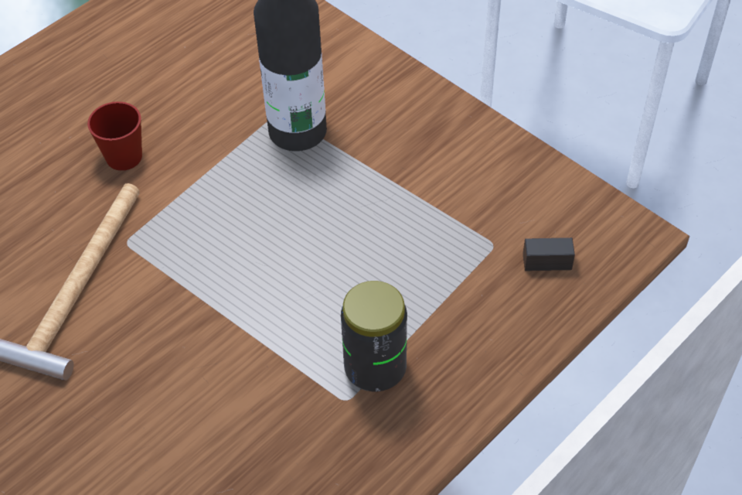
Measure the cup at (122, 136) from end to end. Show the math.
Real span ≈ 9.8 cm
Edges: (104, 103), (137, 164)
Span in the image = √((137 − 104)² + (164 − 103)²) = 69 px
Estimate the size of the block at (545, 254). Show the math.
Real span ≈ 6.9 cm
Edges: (522, 254), (574, 254)
Span in the image = 574 − 522 = 52 px
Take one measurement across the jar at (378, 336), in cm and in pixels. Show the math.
Real span ≈ 7.7 cm
Edges: (342, 336), (406, 336)
Span in the image = 406 − 342 = 64 px
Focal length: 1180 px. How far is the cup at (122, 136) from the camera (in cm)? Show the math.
Depth = focal length × real span ÷ span in the image = 1180 × 9.8 ÷ 69 = 167.6 cm
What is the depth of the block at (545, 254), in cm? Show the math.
Depth = focal length × real span ÷ span in the image = 1180 × 6.9 ÷ 52 = 156.6 cm
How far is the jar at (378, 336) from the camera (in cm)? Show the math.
Depth = focal length × real span ÷ span in the image = 1180 × 7.7 ÷ 64 = 142.0 cm
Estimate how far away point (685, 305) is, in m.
2.43
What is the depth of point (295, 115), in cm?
168.3
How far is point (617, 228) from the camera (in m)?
1.64
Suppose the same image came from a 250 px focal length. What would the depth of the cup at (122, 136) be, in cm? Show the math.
Depth = focal length × real span ÷ span in the image = 250 × 9.8 ÷ 69 = 35.5 cm
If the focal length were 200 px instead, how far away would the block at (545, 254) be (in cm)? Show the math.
Depth = focal length × real span ÷ span in the image = 200 × 6.9 ÷ 52 = 26.5 cm
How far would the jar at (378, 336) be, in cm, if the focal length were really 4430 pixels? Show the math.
Depth = focal length × real span ÷ span in the image = 4430 × 7.7 ÷ 64 = 533.0 cm
